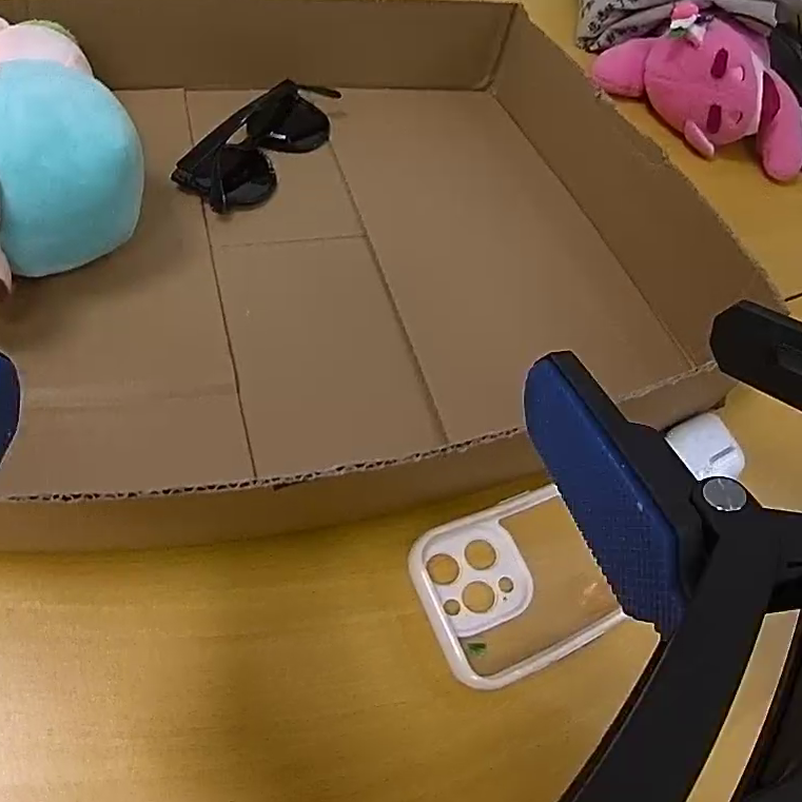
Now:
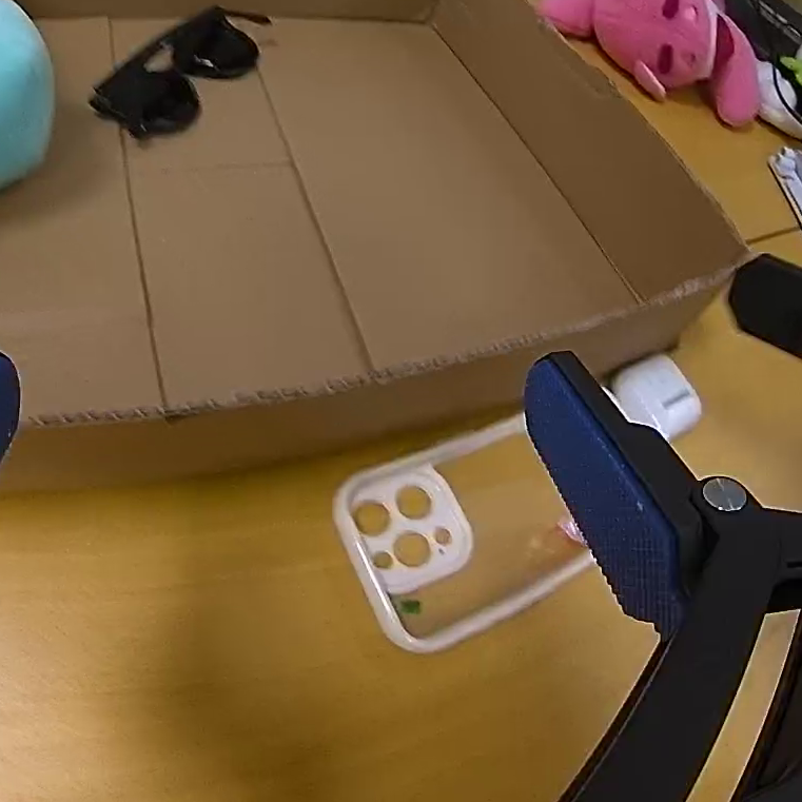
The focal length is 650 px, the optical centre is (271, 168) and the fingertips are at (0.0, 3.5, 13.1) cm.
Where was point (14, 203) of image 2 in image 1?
[103, 276]
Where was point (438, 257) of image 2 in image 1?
[504, 326]
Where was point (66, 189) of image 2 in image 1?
[154, 262]
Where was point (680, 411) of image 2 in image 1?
[725, 464]
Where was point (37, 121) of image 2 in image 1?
[129, 202]
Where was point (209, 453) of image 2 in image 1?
[302, 515]
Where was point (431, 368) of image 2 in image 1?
[503, 436]
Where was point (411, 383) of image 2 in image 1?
[483, 449]
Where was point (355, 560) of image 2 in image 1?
[427, 608]
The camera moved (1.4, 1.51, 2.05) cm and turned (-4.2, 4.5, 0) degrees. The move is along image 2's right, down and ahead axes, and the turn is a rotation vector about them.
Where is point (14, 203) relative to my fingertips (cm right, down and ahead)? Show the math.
Match in image 1: (103, 276)
Lens distortion: too large to triangulate
Depth by eye ≈ 30.6 cm
Right of the camera ≈ -12.8 cm
Down from the camera ≈ 1.8 cm
Offset = (right, down, depth) - fingertips = (-12.8, 1.8, 30.6) - (0.0, 3.5, 13.1) = (-12.8, -1.7, 17.5) cm
Between the fingers? no
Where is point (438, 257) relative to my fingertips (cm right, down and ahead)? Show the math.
Match in image 1: (504, 326)
Lens distortion: too large to triangulate
Depth by eye ≈ 32.5 cm
Right of the camera ≈ 8.6 cm
Down from the camera ≈ 4.6 cm
Offset = (right, down, depth) - fingertips = (8.6, 4.6, 32.5) - (0.0, 3.5, 13.1) = (8.6, 1.1, 19.4) cm
Between the fingers? no
